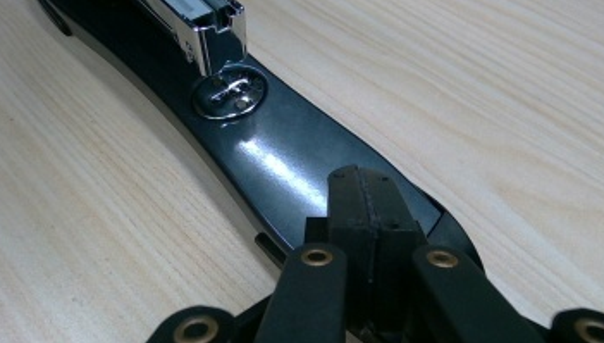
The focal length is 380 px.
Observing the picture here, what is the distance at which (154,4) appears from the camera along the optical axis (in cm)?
12.6

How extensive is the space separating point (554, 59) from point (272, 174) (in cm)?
16.1

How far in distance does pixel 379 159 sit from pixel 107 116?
10.7 centimetres

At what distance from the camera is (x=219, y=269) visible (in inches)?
4.69

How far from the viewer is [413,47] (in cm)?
18.1

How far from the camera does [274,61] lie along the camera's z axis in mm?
171

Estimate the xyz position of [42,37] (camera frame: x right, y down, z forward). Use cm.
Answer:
(-11.4, -5.9, 17.1)

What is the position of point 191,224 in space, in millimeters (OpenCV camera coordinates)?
(-37, 18, 127)

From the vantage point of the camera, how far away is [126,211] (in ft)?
0.422

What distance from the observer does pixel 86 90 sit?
0.512ft

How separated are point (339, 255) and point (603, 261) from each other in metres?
0.116

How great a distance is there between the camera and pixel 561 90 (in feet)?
0.560

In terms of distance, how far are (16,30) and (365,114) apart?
158 mm

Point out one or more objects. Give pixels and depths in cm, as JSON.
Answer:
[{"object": "round metal anvil", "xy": [229, 92], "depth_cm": 13.8}, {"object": "chrome staple rail", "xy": [184, 2], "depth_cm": 11.7}]

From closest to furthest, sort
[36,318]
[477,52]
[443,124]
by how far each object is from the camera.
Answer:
[36,318]
[443,124]
[477,52]

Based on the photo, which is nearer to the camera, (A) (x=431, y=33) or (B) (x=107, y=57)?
(B) (x=107, y=57)

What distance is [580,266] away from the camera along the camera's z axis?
0.124 metres

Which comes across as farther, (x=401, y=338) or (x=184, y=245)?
(x=184, y=245)
